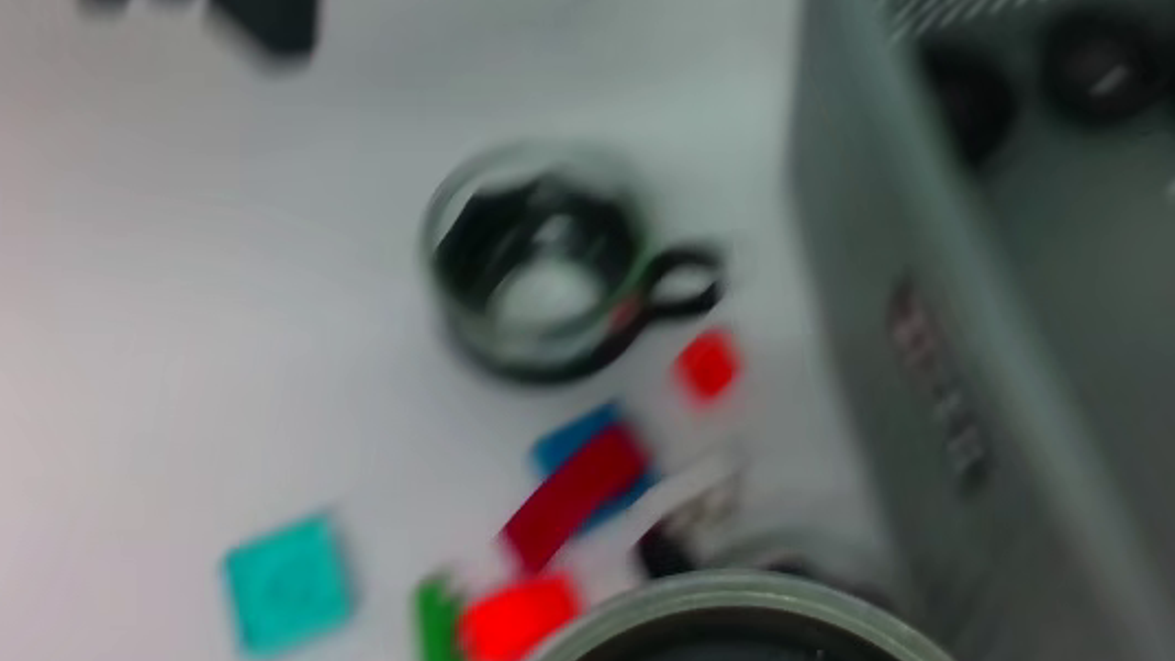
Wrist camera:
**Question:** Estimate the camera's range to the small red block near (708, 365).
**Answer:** 437 mm.

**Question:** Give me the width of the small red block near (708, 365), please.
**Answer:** 22 mm.

